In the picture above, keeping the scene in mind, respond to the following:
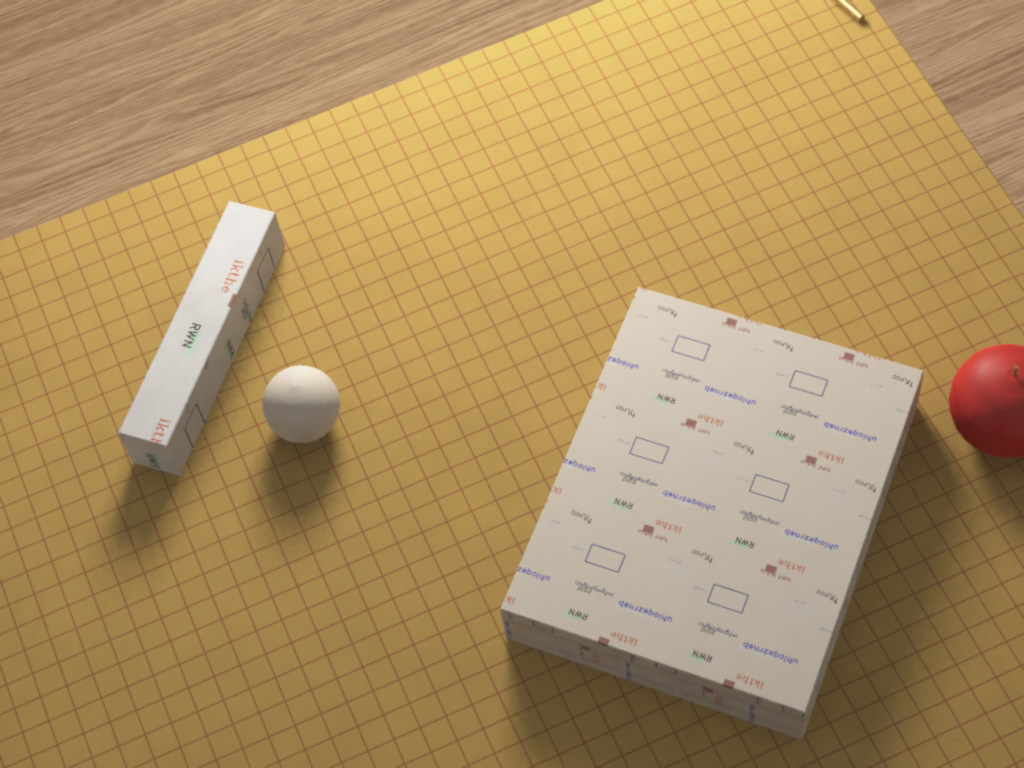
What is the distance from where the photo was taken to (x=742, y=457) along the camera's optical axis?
4.519 feet

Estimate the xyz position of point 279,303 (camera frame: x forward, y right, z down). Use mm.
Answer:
(1524, -171, -59)

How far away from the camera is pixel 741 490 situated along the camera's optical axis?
136.6 cm

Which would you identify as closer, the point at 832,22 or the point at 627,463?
the point at 627,463

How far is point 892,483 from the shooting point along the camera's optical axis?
141.4 centimetres

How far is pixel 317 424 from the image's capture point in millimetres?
1430

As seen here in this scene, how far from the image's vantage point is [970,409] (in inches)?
54.16

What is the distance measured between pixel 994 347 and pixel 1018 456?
7.5 cm

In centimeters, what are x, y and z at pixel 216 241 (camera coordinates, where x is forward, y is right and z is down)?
(150.1, -21.4, -10.3)

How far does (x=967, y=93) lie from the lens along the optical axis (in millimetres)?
2400

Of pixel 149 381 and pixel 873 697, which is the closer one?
pixel 873 697

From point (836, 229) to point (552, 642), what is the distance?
1.281 feet

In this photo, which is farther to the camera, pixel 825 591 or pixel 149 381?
pixel 149 381

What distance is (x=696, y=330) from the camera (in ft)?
4.69

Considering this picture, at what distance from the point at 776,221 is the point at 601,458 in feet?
0.85

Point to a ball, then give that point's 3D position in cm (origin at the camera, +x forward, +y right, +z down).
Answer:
[301,404], at (142.2, -14.5, 1.4)

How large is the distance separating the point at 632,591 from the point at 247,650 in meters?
0.27

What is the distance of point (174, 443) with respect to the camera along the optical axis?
143.3cm
